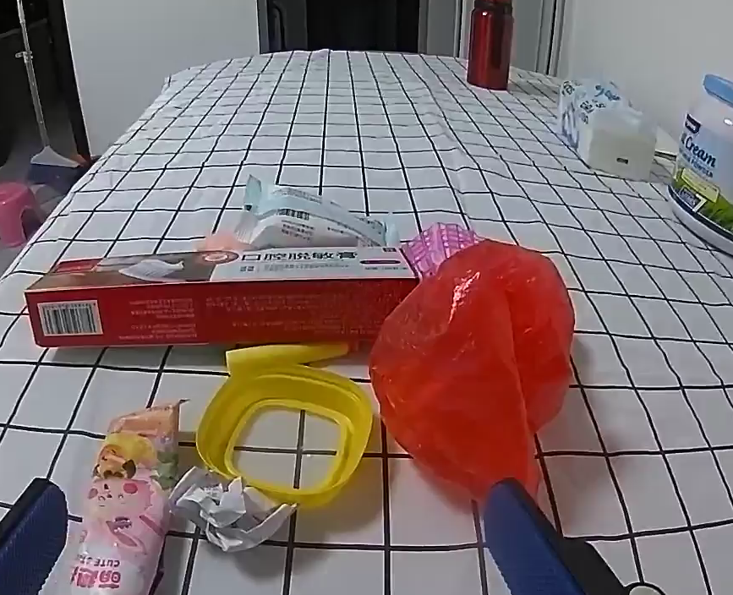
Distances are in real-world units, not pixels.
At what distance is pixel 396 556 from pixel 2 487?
184 millimetres

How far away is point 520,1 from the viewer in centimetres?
185.1

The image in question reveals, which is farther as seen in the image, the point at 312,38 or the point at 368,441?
the point at 312,38

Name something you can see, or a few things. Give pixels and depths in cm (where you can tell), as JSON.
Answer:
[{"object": "yellow ring", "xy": [282, 444]}, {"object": "pink wrapper", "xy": [113, 554], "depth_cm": 15.6}, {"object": "paper ball", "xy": [232, 512], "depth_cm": 16.8}, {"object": "bed", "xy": [654, 453], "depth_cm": 23.8}]

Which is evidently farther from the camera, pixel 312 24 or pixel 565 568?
pixel 312 24

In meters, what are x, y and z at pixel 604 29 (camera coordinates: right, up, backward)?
(0.563, 0.613, -0.982)

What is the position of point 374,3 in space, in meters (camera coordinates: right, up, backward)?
(0.143, 2.126, -3.342)

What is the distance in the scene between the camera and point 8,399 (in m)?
0.23

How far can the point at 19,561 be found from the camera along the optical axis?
0.07 meters

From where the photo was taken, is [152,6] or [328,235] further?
[152,6]

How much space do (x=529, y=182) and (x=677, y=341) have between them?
0.790ft

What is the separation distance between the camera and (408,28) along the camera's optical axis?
3400 mm

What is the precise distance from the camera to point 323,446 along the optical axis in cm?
23.0

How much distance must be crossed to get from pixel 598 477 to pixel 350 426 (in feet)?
0.41

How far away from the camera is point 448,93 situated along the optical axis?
0.77 meters

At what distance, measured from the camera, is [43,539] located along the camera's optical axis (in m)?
0.08

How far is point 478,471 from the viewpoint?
0.613ft

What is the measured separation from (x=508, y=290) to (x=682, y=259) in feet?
1.10
